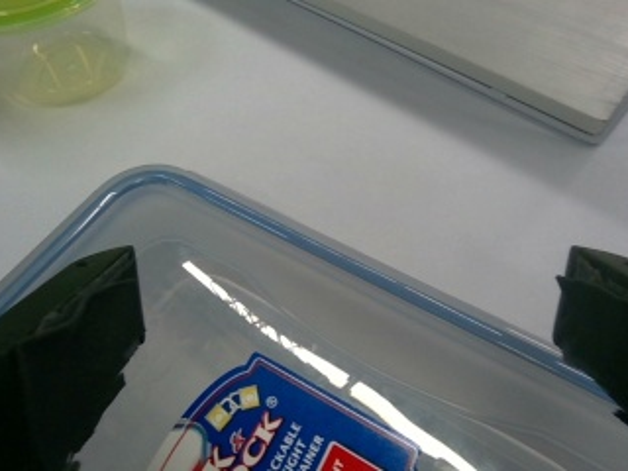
point-to-point distance the surface at column 342, row 69–the green-lidded tub at pixel column 22, row 40:
176 millimeters.
point-to-point distance the surface at column 587, row 428–the surface at column 401, row 418:
69 millimeters.
point-to-point distance the surface at column 97, row 336–the surface at column 75, row 212:
165 millimeters.
point-to-point distance the surface at column 169, row 228–the surface at column 401, row 303:
115 millimeters.
camera range to the surface at column 75, row 212:
212 millimeters.
